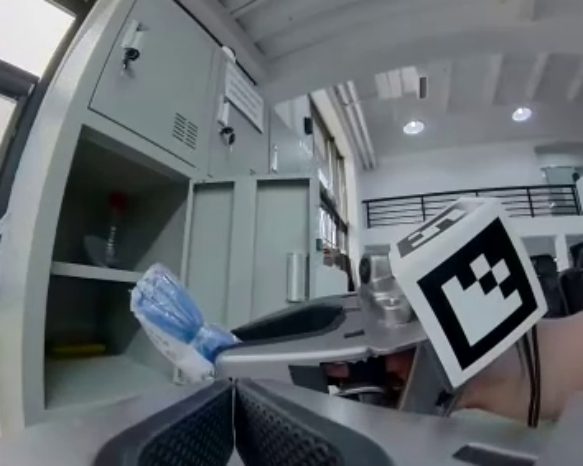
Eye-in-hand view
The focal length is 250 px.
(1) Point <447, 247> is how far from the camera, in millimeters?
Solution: 110
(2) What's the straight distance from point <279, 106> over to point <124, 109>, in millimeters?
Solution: 2094
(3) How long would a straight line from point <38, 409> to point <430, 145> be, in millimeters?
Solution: 7866
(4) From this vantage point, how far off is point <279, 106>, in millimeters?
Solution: 2203
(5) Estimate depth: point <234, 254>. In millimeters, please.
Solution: 446
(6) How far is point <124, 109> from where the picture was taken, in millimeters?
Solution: 344
